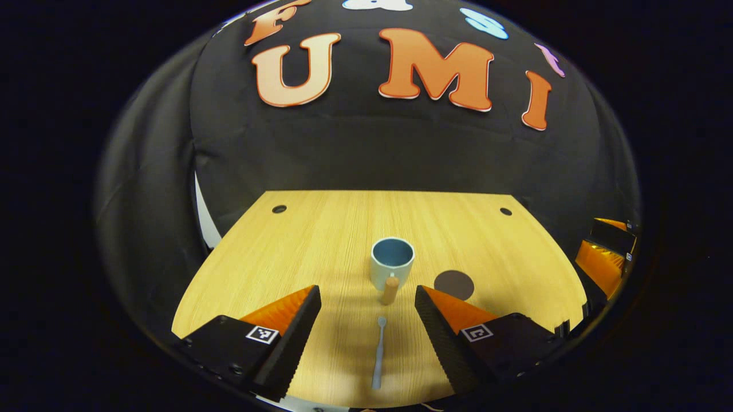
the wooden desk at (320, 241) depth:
38.3 centimeters
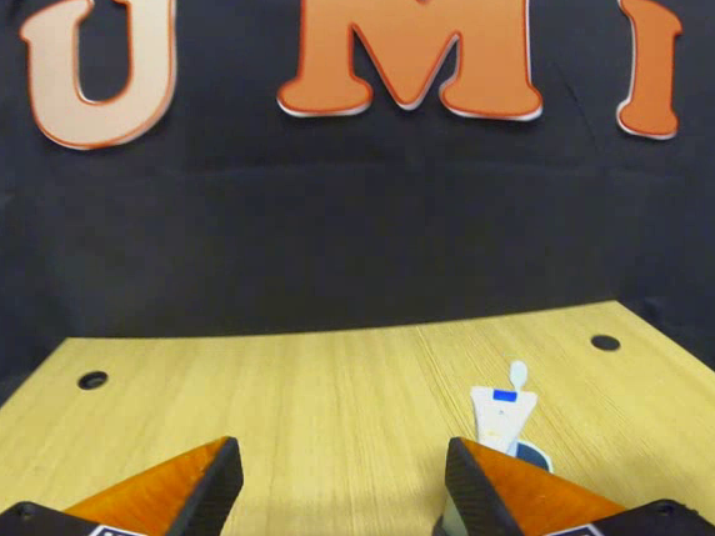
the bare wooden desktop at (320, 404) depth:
50.3 centimeters
